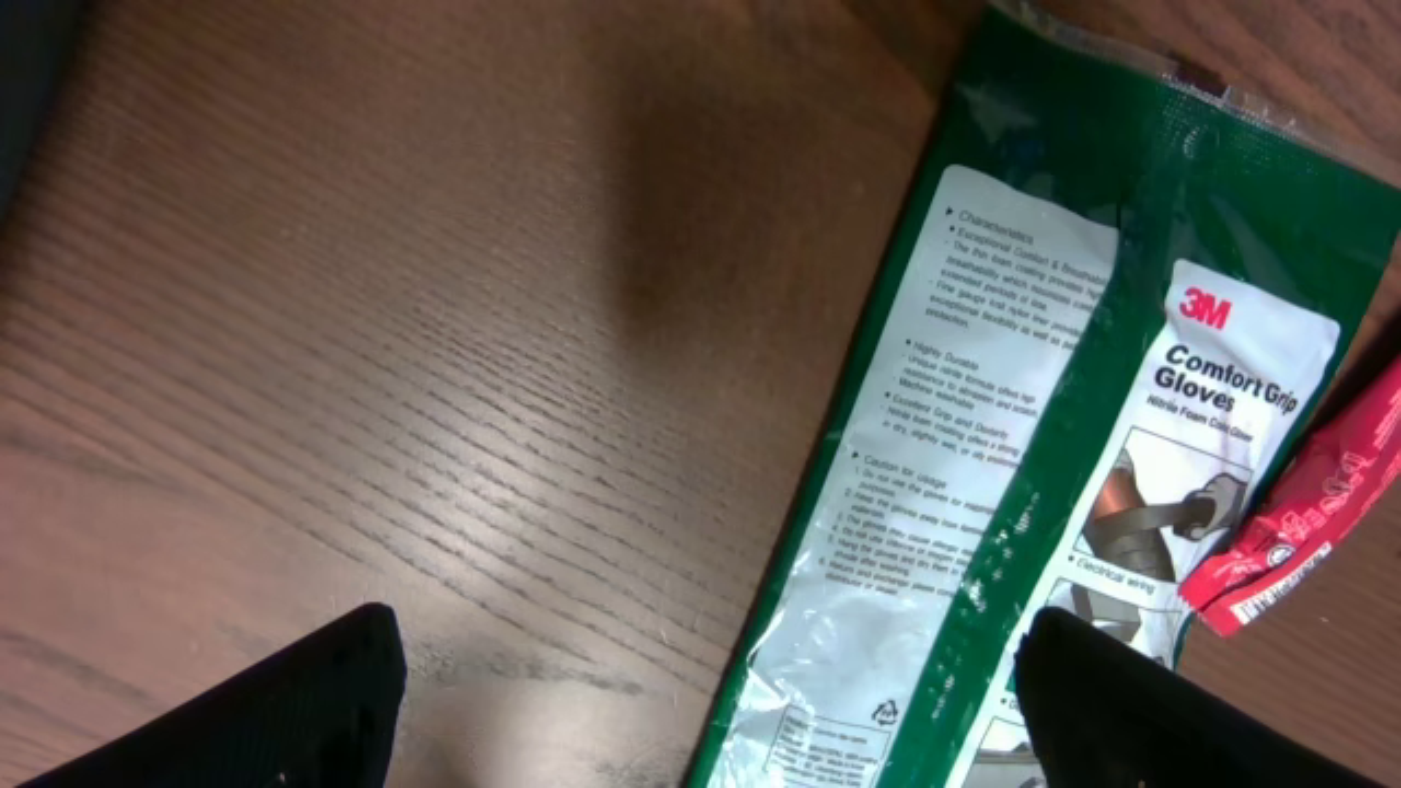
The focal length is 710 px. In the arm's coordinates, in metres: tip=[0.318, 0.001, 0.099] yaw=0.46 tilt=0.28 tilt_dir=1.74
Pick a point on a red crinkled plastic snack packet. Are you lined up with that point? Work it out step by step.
Red crinkled plastic snack packet: pixel (1340, 473)
Where the gripper would land: (671, 442)
Gap right in the picture: about 0.191 m
Gap up in the picture: about -0.007 m
Picture right, in the arm's axes = (cos(yaw), sin(yaw)) = (cos(0.46), sin(0.46)) = (0.896, 0.444)
Picture up, in the arm's axes = (-sin(yaw), cos(yaw)) = (-0.444, 0.896)
Move = gap right * picture right + gap up * picture up = 0.191 * (0.896, 0.444) + (-0.007) * (-0.444, 0.896) = (0.174, 0.079) m
New position = tip + move = (0.318, 0.001) + (0.174, 0.079) = (0.492, 0.080) m
Distance to move = sqrt(0.174^2 + 0.079^2) = 0.191 m
Lined up (within 0.02 m)? 0.191 >= 0.02, so no
